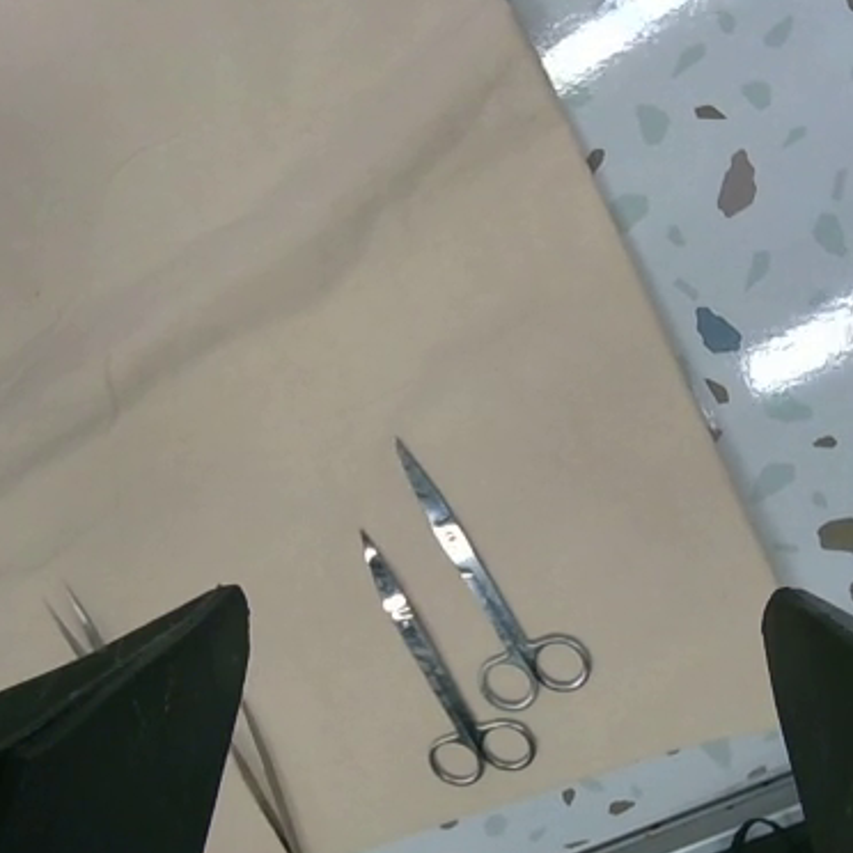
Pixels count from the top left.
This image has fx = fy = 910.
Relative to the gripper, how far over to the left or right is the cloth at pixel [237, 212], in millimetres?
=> left by 106
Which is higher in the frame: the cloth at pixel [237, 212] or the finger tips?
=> the cloth at pixel [237, 212]
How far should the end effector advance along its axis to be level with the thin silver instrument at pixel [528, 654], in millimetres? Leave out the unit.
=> 124
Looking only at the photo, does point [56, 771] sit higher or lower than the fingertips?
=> lower
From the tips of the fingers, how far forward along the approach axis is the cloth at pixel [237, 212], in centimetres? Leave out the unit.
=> 22.8
